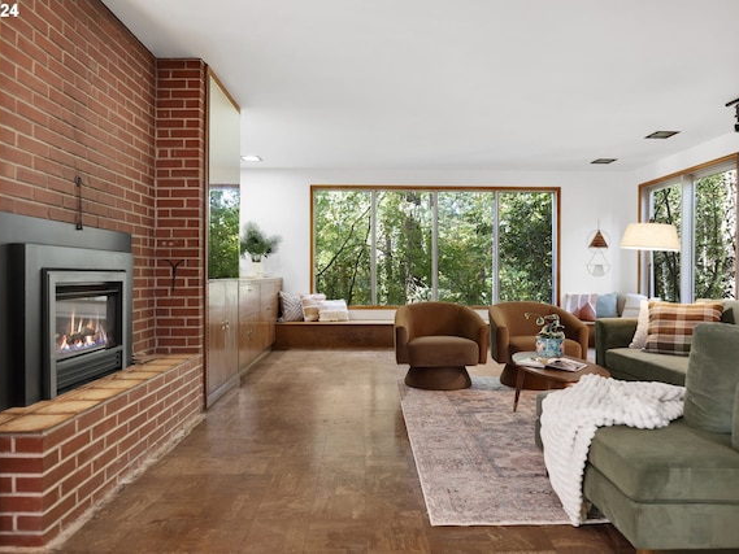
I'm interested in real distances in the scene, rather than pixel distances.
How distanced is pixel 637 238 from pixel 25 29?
4.59 metres

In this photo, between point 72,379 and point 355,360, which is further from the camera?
point 355,360

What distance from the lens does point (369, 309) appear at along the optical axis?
8368 millimetres

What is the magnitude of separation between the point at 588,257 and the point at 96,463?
748cm

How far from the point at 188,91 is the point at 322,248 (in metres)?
4.48

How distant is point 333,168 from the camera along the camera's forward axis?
27.0ft

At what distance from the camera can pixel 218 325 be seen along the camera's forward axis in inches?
180

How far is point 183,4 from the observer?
126 inches

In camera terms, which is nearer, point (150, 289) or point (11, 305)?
point (11, 305)

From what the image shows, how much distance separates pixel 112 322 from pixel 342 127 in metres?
3.36

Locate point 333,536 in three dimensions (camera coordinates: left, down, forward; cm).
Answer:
(14, 103, 225)

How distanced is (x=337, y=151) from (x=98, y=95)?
4.04 m

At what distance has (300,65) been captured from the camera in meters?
4.13

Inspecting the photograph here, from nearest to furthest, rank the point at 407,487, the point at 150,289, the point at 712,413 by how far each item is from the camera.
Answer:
the point at 712,413 < the point at 407,487 < the point at 150,289

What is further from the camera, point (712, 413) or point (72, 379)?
point (72, 379)

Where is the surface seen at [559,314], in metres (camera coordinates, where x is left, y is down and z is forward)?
(-1.80, 0.36, 5.33)

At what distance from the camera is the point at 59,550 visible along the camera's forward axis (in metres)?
2.14

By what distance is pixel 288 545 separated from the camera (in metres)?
2.17

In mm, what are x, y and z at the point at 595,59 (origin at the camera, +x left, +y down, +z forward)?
(-1580, -1525, 3935)

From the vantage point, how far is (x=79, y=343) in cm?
297

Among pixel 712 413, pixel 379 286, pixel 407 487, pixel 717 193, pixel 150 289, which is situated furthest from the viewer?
pixel 379 286

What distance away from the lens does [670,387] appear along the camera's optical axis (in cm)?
260

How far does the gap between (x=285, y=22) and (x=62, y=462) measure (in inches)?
104
